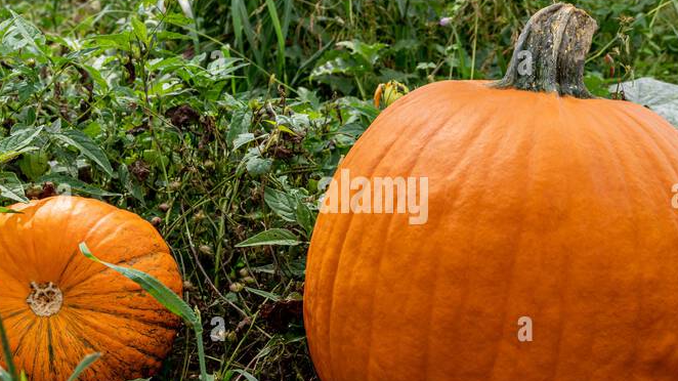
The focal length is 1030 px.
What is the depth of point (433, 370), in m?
0.704
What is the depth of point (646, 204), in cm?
68.8
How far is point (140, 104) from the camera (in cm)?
89.8
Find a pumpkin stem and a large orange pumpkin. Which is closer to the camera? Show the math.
Pumpkin stem: pixel (553, 52), depth ≈ 76.3 cm
Large orange pumpkin: pixel (523, 268), depth ≈ 68.2 cm
Compare the depths: 68.2 < 76.3
Answer: large orange pumpkin
